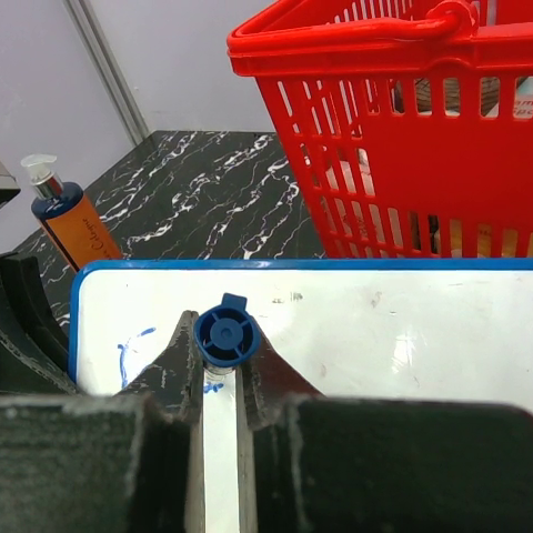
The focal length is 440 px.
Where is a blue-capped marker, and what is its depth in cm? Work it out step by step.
Location: (227, 332)
Endpoints: (215, 307), (238, 363)
Apparent size = sqrt((238 - 215)^2 + (363 - 307)^2) = 61 px
Real size: about 1.3 cm
Depth = focal length * real size / apparent size = 440 * 1.3 / 61 = 9.4 cm
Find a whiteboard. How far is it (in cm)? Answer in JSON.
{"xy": [468, 330], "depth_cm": 20.3}
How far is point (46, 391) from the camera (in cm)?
24.9
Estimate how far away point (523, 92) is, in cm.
21.7
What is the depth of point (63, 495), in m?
0.032
